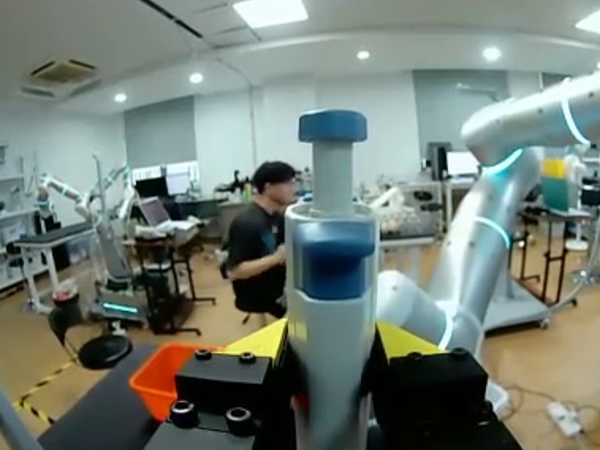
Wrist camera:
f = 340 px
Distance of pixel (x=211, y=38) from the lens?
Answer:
The depth at pixel (x=211, y=38) is 3.22 m.
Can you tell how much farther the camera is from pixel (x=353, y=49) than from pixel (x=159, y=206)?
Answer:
The distance from the camera to pixel (x=353, y=49) exceeds that to pixel (x=159, y=206) by 1.07 m.
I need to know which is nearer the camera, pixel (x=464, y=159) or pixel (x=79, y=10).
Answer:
Of pixel (x=464, y=159) and pixel (x=79, y=10), the lower depth value goes to pixel (x=79, y=10).
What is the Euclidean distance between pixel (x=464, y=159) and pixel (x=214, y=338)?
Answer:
A straight line from pixel (x=464, y=159) to pixel (x=214, y=338) would be 4.35 m long.
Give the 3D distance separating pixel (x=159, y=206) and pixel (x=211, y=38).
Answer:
The Euclidean distance from pixel (x=159, y=206) to pixel (x=211, y=38) measures 1.97 m.
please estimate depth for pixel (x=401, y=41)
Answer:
From where the picture was taken, pixel (x=401, y=41) is about 3.46 m away.
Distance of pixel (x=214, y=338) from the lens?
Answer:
From the look of it, pixel (x=214, y=338) is 2.31 m from the camera.
